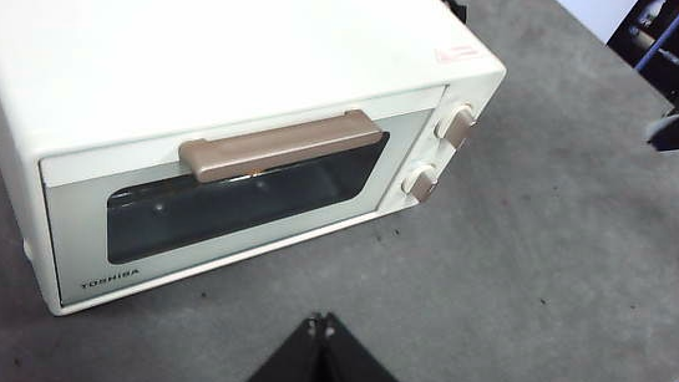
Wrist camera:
Is the brown bar handle sitting left or right of the fingertips?
=> left
Give me the range from the camera to the brown bar handle. Answer in mm. No need to be exact. Number only.
=> 332
